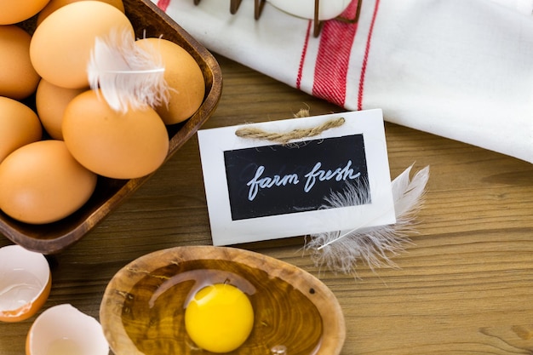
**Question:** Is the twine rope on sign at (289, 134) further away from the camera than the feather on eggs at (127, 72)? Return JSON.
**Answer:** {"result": true}

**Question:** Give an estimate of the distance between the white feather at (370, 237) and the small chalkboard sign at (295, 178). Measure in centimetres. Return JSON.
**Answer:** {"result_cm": 5.7}

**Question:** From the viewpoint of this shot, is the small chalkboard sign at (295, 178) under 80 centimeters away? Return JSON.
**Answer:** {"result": true}

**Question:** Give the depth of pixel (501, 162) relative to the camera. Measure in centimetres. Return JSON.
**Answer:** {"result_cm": 57.0}

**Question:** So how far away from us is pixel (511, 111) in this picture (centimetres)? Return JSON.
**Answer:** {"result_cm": 56.1}

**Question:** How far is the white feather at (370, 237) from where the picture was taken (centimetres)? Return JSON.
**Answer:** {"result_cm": 55.3}

